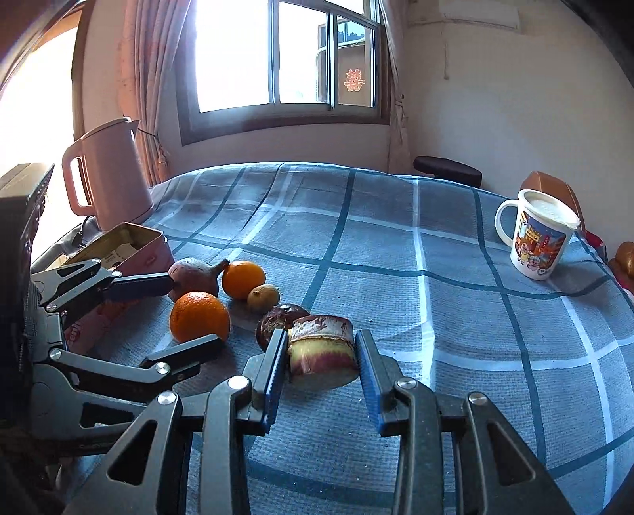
Input: which is nearer, the spot at <173, 238> or the spot at <304, 141>
A: the spot at <173, 238>
B: the spot at <304, 141>
Output: A
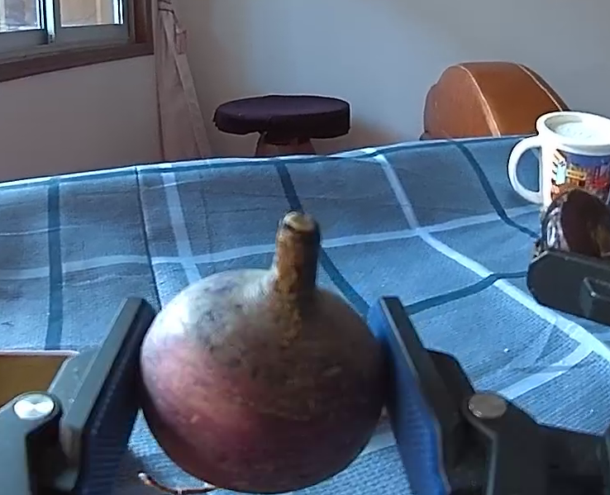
Input: which is nearer, the spot at <187, 130> or the spot at <91, 180>
A: the spot at <91, 180>
B: the spot at <187, 130>
Output: A
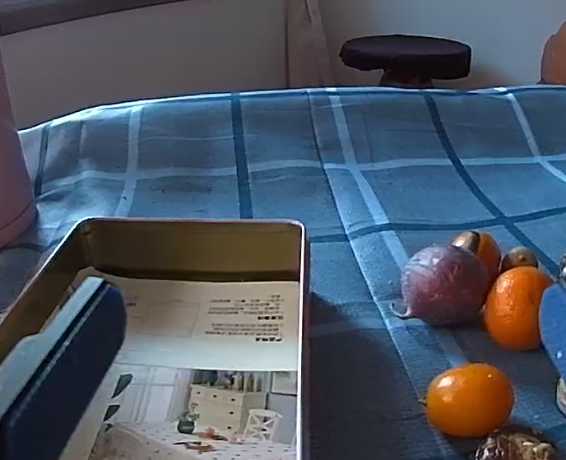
Input: which is nearer, the spot at <347, 266> or the spot at <31, 136>
A: the spot at <347, 266>
B: the spot at <31, 136>
Output: A
